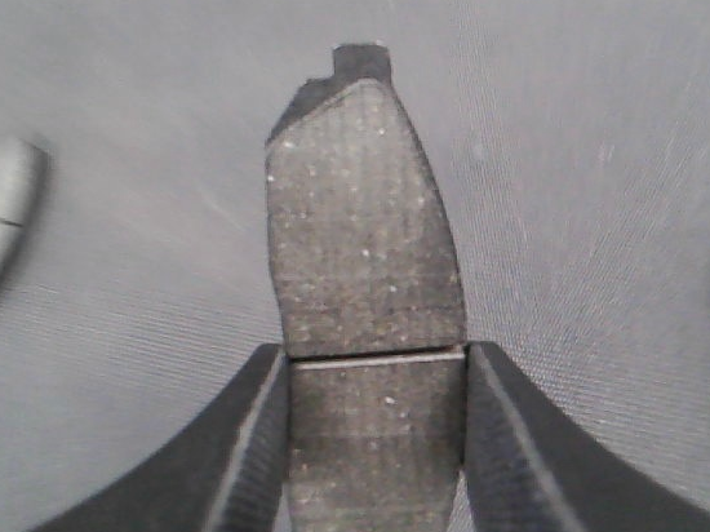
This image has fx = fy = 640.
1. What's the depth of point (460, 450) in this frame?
11.8 cm.
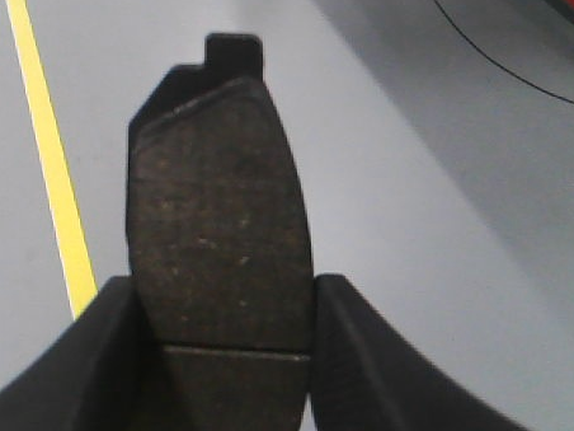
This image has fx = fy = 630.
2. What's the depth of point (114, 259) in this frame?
131.6 cm.
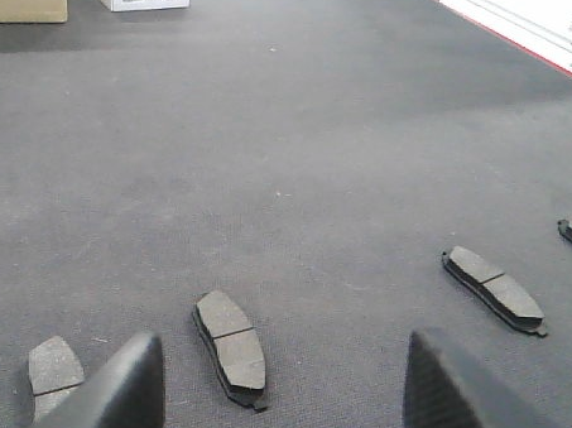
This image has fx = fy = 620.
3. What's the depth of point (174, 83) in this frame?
84.1 cm.
